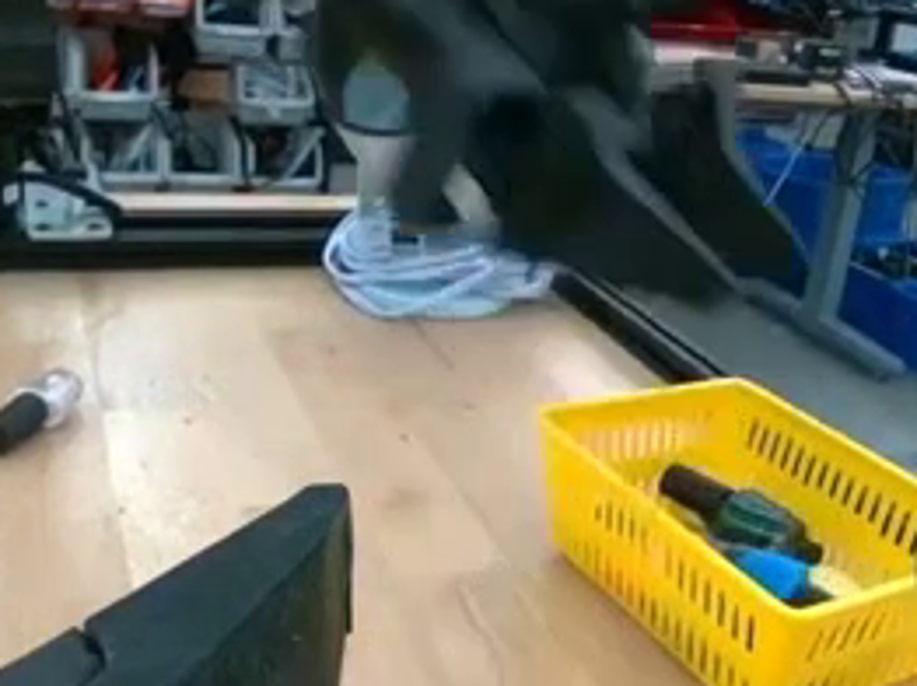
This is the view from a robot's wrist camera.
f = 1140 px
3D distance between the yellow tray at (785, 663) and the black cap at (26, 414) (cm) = 33.0
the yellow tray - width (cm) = 15.4
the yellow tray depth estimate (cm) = 34.4
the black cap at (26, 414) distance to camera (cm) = 48.4
